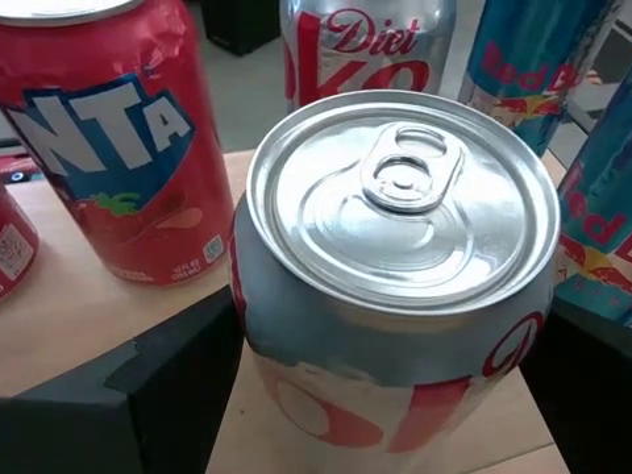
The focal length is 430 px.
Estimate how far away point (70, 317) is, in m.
0.18
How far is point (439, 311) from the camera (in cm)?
6.9
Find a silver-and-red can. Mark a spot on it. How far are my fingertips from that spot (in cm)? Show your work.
Where the fingertips would meet: pixel (389, 309), depth ~ 10.9 cm
Silver-and-red can: pixel (395, 263), depth ~ 7.4 cm
Forward = object depth - fingertip depth = 7.4 - 10.9 = -3.5 cm
Right of the fingertips ~ -0.2 cm
Down from the fingertips ~ -1.4 cm
Straight-line distance = sqrt(forward**2 + right**2 + down**2) = sqrt((-3.5)**2 + (-0.2)**2 + (-1.4)**2) = 3.8 cm
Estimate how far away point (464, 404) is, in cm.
8.5
